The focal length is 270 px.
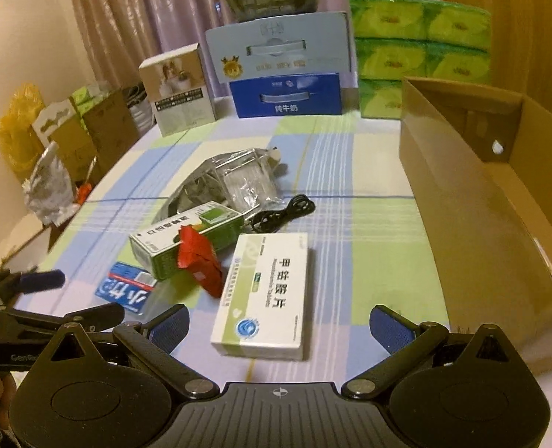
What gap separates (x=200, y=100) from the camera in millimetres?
549

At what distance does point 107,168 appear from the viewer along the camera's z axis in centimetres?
108.0

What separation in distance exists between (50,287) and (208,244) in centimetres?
16.9

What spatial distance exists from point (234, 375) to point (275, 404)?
0.566 ft

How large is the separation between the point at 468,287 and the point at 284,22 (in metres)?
0.50

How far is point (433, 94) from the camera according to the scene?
29.8 cm

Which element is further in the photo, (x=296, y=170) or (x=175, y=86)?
(x=175, y=86)

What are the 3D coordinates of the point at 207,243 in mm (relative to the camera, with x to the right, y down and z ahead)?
(-63, 18, 251)

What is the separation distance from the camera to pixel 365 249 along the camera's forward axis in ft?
0.90

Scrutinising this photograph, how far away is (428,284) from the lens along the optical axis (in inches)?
8.95

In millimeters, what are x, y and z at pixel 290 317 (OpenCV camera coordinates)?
(11, 71, 202)

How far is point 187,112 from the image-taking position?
561mm

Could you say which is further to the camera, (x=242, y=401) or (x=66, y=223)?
(x=66, y=223)

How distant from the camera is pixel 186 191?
1.041ft

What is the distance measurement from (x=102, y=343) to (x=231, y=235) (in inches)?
9.00

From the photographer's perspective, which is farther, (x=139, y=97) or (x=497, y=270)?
(x=139, y=97)

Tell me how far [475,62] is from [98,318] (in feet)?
2.06

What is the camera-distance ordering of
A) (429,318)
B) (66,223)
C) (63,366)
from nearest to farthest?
(63,366) < (429,318) < (66,223)

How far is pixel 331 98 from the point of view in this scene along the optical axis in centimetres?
49.7

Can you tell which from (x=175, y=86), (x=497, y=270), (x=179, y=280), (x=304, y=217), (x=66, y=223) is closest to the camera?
(x=497, y=270)

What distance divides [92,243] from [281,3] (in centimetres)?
52.5

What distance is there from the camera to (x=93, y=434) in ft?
0.10

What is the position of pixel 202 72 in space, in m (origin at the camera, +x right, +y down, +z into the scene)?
(-0.155, -0.323, 0.507)
